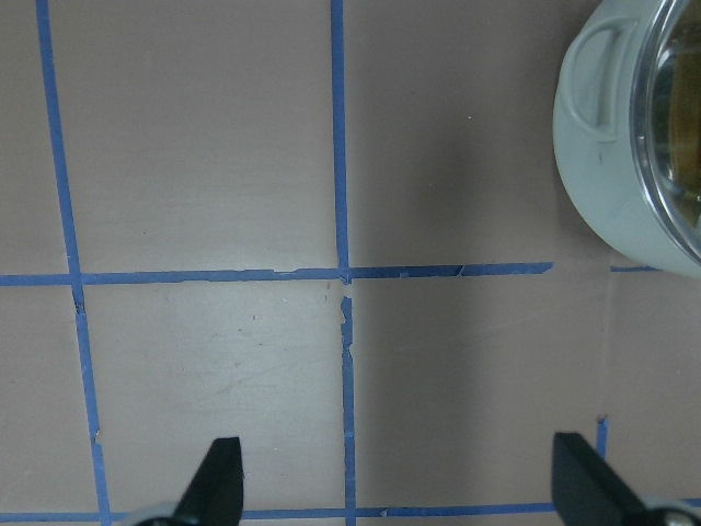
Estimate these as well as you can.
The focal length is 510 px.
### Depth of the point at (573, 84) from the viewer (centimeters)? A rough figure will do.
35

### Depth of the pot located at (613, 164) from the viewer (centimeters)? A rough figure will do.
33

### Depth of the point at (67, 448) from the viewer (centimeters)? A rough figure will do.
48

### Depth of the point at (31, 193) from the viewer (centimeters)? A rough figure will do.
44

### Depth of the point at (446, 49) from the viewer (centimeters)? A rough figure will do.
42

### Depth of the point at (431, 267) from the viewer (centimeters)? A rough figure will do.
45

